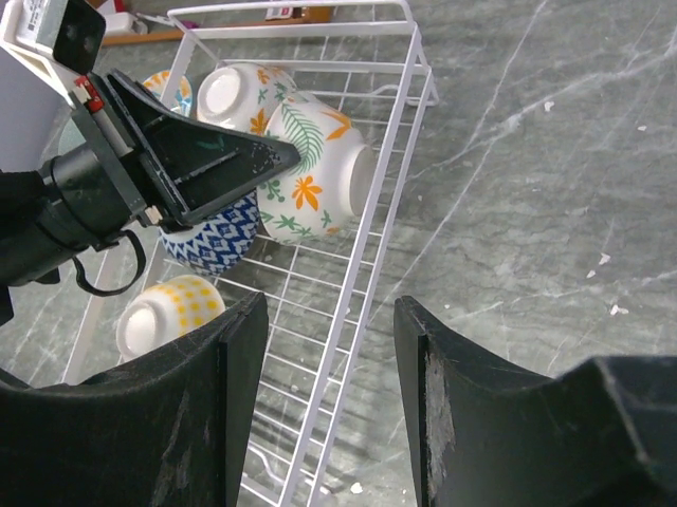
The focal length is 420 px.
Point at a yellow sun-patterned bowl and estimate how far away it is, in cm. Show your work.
Pixel: (180, 305)
Opposite edges: (117, 336), (214, 287)
Size in the image = √((214 - 117)² + (336 - 287)²) = 109 px
True size ≈ 9.9 cm
Depth = focal length · true size / size in the image = 420 · 9.9 / 109 = 38.1 cm
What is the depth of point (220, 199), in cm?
26.1
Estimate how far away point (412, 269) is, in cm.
39.2
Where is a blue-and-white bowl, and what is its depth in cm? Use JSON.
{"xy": [215, 245], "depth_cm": 39.5}
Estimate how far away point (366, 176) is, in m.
0.301
